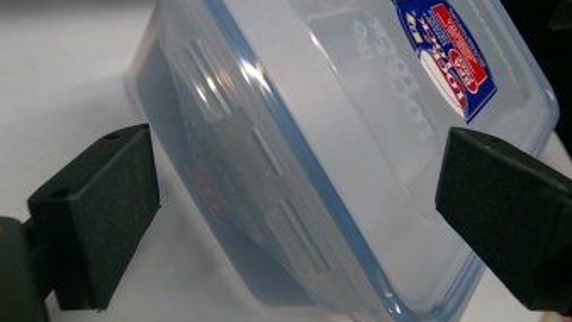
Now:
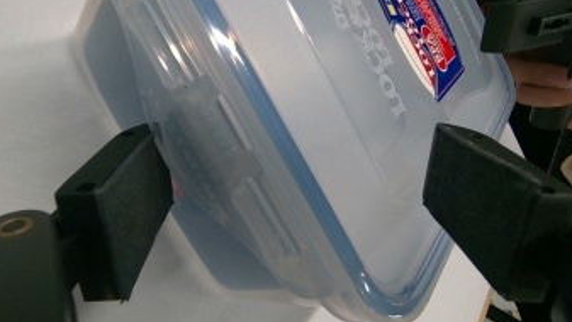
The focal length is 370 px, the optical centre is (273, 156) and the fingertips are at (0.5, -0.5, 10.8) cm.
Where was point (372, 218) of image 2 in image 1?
[401, 239]
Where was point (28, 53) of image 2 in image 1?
[89, 90]
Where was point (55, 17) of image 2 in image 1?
[112, 58]
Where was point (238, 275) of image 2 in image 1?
[275, 292]
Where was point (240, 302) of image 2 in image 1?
[277, 318]
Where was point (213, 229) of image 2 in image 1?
[252, 248]
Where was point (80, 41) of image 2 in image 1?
[133, 77]
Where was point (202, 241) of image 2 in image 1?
[242, 259]
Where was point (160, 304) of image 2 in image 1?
[200, 317]
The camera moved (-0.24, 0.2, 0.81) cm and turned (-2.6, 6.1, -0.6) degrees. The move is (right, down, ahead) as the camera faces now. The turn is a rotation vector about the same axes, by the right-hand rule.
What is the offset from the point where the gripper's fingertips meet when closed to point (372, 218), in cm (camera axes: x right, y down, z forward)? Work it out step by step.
Match in image 1: (401, 239)
Lens distortion: small
Corrected for the turn = (401, 239) rotated by (2.6, -6.1, 0.6) degrees = (357, 220)
Disparity in x = 357 - 372 = -15 px
Pixels from centre = 357 - 273 = 84 px
Depth = (focal length * move right - pixels from centre * move ahead) / disparity = (370 * (-0.24) - 84 * 0.81) / (-15) = (-88.8 - 68.04) / (-15) = -156.84 / (-15) = 10.5 cm
Right of the camera = (x - centre x) * depth / focal length = (372 - 273) * 10.5 / 370 = 2.8 cm
Down from the camera = (y - centre y) * depth / focal length = (218 - 156) * 10.5 / 370 = 1.8 cm
From the fingertips = (right, down, depth) - fingertips = (2.8, 1.8, 10.5) - (0.5, -0.5, 10.8) = (2.3, 2.3, -0.3) cm
Would the fingertips close on that exact spot? no
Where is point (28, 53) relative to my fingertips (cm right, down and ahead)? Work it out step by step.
Match in image 1: (89, 90)
Lens distortion: small
Corrected for the turn = (89, 90) rotated by (2.6, -6.1, 0.6) degrees = (36, 66)
Disparity in y = 66 - 53 = 13 px
Pixels from centre = 66 - 156 = -90 px
Depth = (focal length * move down - pixels from centre * move ahead) / disparity = (370 * 0.2 - (-90) * 0.81) / 13 = (74 - (-72.9)) / 13 = 146.9 / 13 = 11.3 cm
Right of the camera = (x - centre x) * depth / focal length = (28 - 273) * 11.3 / 370 = -7.5 cm
Down from the camera = (y - centre y) * depth / focal length = (53 - 156) * 11.3 / 370 = -3.1 cm
From the fingertips = (right, down, depth) - fingertips = (-7.5, -3.1, 11.3) - (0.5, -0.5, 10.8) = (-8.0, -2.6, 0.5) cm
Would the fingertips close on that exact spot? no
